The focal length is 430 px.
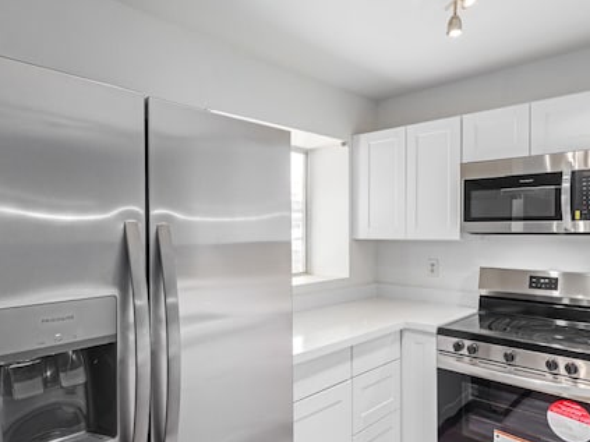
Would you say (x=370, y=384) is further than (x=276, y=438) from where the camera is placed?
Yes

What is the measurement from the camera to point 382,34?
7.17 ft

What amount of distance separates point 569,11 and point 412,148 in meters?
1.10

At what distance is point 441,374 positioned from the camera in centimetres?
220

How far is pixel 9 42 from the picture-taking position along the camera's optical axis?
164cm

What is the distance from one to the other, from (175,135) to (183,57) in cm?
107

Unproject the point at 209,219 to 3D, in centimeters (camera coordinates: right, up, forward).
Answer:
(-26, 0, 133)

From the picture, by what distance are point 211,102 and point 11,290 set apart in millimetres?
1509

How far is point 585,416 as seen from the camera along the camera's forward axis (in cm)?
175

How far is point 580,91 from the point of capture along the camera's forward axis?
232 centimetres

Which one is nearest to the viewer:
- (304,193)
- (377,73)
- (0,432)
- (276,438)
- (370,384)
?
(0,432)

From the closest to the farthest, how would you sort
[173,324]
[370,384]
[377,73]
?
[173,324] < [370,384] < [377,73]

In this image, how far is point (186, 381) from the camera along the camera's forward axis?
1.27 m

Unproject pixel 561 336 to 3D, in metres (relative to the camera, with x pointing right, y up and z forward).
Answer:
(1.30, -0.57, 2.01)

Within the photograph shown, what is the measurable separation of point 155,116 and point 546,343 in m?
1.87

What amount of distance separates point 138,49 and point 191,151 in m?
0.97

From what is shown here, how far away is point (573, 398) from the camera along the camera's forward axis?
69.8 inches

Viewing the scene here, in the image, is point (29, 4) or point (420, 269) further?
point (420, 269)

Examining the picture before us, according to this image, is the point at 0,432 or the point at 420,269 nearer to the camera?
the point at 0,432

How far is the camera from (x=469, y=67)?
2.61 metres

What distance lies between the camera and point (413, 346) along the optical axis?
236 cm

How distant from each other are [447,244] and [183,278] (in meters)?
2.13

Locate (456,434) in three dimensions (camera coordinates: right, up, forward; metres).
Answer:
(0.83, -1.10, 2.14)
